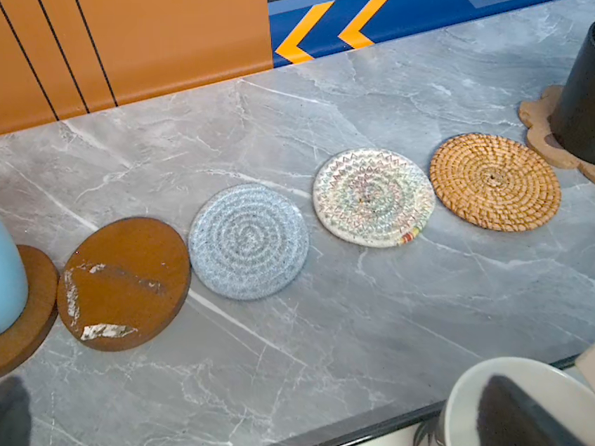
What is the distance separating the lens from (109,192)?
17.93 inches

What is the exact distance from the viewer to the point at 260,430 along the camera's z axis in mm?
341

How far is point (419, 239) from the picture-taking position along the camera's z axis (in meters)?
0.416

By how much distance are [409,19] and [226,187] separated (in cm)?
33.2

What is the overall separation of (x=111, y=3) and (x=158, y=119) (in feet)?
0.415

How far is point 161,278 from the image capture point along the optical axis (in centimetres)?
38.9

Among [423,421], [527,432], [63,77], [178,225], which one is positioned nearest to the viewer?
[527,432]

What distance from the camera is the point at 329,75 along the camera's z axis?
0.543 m

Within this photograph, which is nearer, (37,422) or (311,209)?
(37,422)

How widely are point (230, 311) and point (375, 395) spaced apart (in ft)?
0.392

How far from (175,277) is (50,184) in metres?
0.186

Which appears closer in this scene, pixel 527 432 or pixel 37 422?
pixel 527 432

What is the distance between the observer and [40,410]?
1.146ft

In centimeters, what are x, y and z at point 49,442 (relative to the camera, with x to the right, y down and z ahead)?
(-17.1, 13.7, 33.8)

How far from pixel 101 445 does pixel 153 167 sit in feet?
0.772

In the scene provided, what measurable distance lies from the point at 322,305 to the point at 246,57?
0.315 metres

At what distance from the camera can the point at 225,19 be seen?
51.3 cm

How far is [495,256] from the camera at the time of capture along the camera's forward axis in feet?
1.334

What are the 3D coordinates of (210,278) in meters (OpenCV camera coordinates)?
(-0.073, 0.040, 0.393)

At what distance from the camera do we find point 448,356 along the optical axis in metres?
0.364

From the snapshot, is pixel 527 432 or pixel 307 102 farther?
pixel 307 102

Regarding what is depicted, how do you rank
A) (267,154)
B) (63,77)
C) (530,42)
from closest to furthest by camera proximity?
(267,154) → (63,77) → (530,42)

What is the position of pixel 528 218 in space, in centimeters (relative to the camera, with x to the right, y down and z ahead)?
(19.0, -0.7, 41.7)
